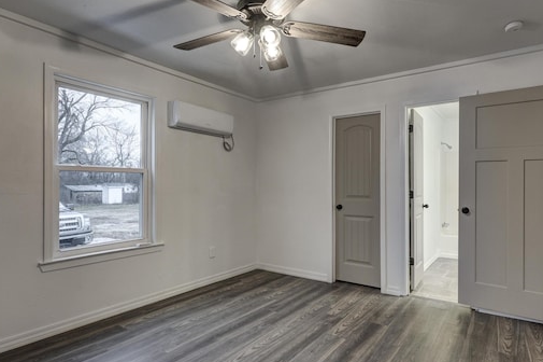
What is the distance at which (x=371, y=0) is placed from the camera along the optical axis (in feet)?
7.06

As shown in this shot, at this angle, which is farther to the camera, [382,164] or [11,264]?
[382,164]

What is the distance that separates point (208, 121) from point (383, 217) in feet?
7.47

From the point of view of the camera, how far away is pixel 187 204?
3.72 m

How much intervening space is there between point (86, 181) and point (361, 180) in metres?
2.82

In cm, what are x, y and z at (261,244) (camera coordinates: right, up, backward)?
(-12, -91, -461)

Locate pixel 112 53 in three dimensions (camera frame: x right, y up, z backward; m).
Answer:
(-1.43, 1.15, -3.08)

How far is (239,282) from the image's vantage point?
156 inches

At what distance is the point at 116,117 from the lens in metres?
3.22

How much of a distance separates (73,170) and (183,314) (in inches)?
62.1

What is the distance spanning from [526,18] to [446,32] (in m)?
0.53

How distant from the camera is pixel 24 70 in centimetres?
259

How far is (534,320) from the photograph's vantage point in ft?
8.46

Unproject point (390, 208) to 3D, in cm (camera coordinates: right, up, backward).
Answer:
(133, -31, -348)

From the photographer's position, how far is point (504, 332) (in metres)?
2.45

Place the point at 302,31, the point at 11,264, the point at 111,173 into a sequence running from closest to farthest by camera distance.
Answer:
the point at 302,31, the point at 11,264, the point at 111,173

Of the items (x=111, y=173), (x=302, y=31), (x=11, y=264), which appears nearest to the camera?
(x=302, y=31)

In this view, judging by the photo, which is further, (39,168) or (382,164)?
(382,164)

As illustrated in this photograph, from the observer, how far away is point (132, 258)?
3209 mm

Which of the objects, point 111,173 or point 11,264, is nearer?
point 11,264

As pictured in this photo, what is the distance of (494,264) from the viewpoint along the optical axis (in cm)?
277

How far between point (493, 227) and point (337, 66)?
85.0 inches

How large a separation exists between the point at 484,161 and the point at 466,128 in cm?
35
